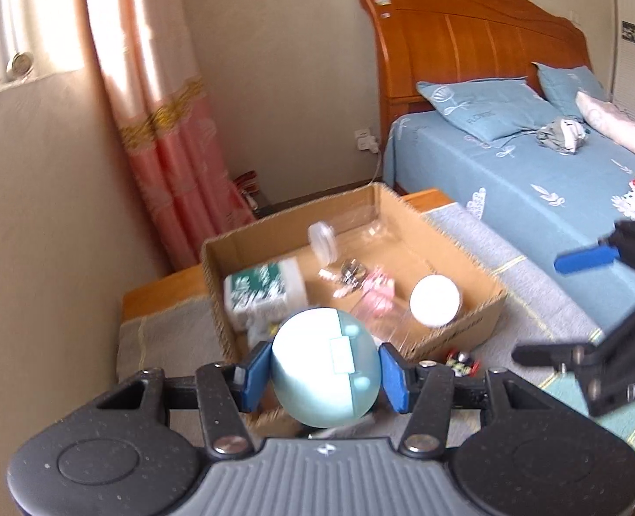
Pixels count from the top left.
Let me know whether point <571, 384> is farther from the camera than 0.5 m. No.
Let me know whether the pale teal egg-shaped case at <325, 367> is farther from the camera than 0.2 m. No.
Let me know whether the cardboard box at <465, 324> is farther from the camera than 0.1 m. Yes.
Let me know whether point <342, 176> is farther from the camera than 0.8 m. Yes.
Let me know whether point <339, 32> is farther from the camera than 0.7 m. Yes.
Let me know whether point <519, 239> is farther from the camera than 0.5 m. Yes.
